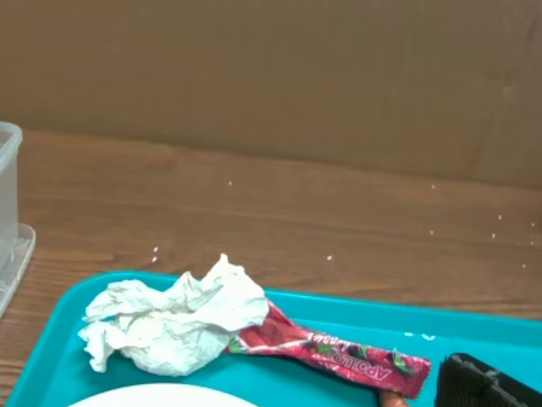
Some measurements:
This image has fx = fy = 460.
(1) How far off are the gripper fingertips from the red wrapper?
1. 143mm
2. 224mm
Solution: 2. 224mm
